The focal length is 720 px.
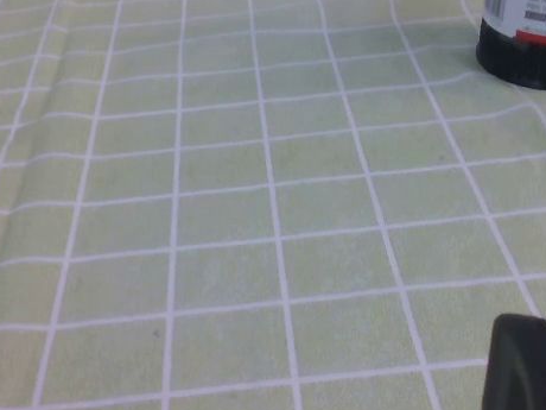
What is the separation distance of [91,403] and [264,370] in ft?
0.212

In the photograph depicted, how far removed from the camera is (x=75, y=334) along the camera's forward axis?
29.2cm

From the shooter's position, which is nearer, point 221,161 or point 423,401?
point 423,401

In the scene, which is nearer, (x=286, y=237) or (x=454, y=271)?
(x=454, y=271)

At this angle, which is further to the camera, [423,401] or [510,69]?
[510,69]

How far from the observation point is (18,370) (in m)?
0.280

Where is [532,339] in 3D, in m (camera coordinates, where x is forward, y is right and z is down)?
(0.102, 0.036, 0.019)

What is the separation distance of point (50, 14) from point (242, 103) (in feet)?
0.663

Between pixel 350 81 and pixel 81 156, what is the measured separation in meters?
0.162

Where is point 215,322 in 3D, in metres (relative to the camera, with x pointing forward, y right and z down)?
(0.291, -0.023, 0.048)

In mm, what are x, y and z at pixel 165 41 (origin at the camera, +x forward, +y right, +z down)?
(489, -73, -111)

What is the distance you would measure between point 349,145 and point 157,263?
12.4 centimetres

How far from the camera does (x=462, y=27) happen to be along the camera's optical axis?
469 mm

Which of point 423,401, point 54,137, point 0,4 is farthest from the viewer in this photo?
point 0,4

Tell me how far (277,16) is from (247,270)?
250 millimetres

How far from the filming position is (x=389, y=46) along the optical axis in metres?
0.457

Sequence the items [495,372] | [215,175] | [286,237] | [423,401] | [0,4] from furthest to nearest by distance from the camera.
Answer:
1. [0,4]
2. [215,175]
3. [286,237]
4. [423,401]
5. [495,372]

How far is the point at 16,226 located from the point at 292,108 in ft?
0.536

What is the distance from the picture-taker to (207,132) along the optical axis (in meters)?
0.399

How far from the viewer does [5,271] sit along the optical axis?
0.324 meters

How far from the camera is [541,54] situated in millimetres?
395

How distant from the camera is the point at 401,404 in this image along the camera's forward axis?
0.838 feet

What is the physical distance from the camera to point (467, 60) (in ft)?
1.435
